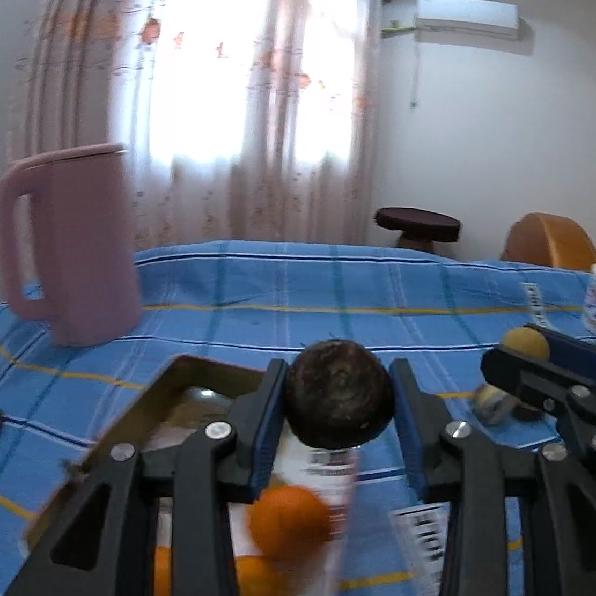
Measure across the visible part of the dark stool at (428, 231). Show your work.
Actual span ≈ 57.1 cm
Opposite edges: (375, 221), (458, 237)
Span in the image = √((458 − 375)² + (237 − 221)²) = 85 px
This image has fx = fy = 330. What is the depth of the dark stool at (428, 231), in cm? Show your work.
Distance from the camera = focal length × actual span / span in the image = 330 × 57.1 / 85 = 221.7 cm
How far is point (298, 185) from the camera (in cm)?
172.8
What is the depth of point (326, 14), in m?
1.45
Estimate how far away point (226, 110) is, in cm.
113.8
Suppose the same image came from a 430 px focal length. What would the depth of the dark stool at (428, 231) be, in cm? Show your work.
Distance from the camera = focal length × actual span / span in the image = 430 × 57.1 / 85 = 288.9 cm
